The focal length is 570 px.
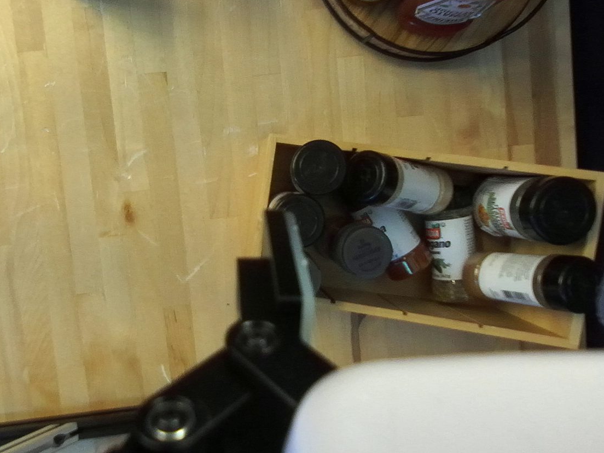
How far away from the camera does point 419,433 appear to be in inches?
3.25

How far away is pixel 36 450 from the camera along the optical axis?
0.507m

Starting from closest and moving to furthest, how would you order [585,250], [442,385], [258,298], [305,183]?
[442,385] → [258,298] → [305,183] → [585,250]

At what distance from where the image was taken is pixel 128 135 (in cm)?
54.8

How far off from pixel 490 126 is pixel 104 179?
0.394m

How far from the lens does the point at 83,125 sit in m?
0.539

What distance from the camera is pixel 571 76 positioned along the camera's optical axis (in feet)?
2.063

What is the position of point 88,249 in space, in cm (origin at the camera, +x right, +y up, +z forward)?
(-21.3, -2.3, 54.9)

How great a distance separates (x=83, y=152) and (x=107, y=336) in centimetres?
18.6

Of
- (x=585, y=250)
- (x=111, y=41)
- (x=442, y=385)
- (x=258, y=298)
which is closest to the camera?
(x=442, y=385)

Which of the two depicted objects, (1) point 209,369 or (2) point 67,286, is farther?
(2) point 67,286

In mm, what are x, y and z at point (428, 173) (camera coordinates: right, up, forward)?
(108, 46, 521)

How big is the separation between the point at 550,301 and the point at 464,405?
0.431 m

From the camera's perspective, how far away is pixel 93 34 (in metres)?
0.534

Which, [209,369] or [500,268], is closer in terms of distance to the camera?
[209,369]

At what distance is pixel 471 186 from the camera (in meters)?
0.574

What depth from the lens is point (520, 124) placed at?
2.042 feet

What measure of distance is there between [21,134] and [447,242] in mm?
421

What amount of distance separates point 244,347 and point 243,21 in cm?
50.4

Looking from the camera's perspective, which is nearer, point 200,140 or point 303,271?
point 303,271

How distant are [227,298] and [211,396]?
479mm

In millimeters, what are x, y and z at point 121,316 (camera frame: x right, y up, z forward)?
(-182, -91, 561)

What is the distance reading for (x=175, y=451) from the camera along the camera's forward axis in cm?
9.8
